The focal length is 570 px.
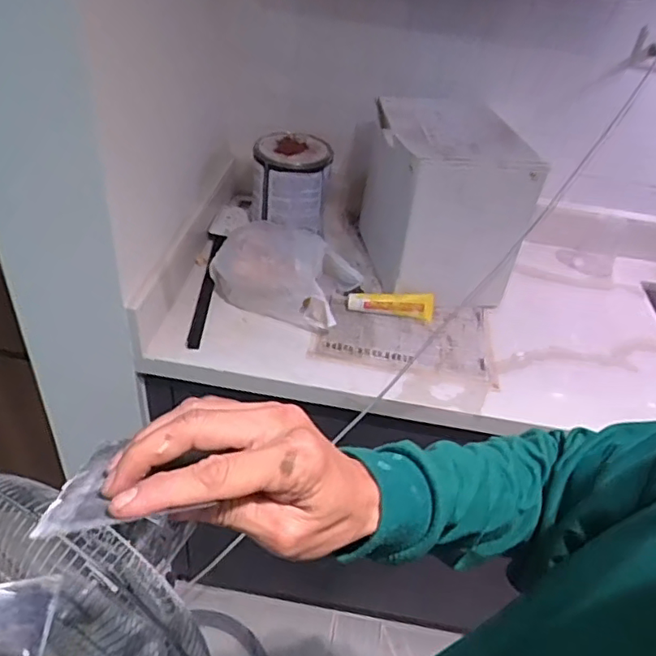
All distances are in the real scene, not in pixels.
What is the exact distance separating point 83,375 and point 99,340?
95 millimetres

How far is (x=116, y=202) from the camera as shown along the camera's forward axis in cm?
114.5

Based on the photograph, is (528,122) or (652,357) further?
(528,122)

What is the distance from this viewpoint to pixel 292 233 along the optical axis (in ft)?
3.597

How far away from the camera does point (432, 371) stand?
3.200 ft

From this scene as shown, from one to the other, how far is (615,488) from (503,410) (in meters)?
0.592

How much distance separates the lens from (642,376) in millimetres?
1045

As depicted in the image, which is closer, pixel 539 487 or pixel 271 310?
pixel 539 487

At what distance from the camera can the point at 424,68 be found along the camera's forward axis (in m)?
1.219

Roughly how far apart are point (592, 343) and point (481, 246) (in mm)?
297

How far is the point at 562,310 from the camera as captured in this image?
1163 millimetres

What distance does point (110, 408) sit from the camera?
3.362ft

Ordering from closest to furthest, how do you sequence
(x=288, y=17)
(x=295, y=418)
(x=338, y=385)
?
(x=295, y=418), (x=338, y=385), (x=288, y=17)

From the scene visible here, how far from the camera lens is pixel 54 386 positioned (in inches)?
39.62

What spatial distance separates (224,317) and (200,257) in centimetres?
16.1

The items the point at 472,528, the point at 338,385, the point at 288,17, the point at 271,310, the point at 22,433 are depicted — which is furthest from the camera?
the point at 22,433

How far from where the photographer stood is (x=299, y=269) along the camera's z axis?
1.061 meters

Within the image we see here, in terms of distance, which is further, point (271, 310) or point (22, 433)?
point (22, 433)

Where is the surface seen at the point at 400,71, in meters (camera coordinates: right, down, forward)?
(0.155, -0.548, 1.224)

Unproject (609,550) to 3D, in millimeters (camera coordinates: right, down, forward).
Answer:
(154, 121, 314)

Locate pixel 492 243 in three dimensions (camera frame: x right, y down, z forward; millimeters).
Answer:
(300, -153, 1047)

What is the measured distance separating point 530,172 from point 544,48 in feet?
1.088

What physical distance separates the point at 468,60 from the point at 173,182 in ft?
2.136
